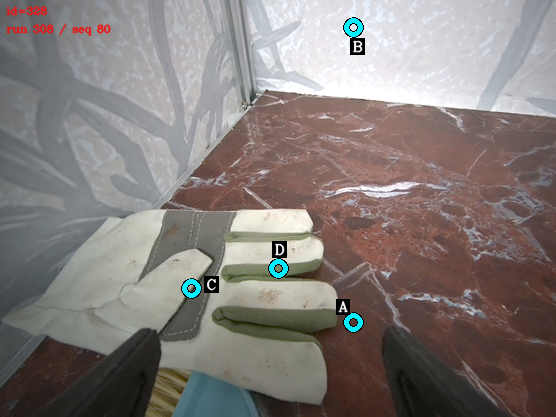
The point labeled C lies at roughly 18 cm from the camera.
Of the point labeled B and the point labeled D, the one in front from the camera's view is the point labeled D.
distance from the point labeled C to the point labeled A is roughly 13 cm
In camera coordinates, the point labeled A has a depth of 17 cm.
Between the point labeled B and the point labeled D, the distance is 36 cm.
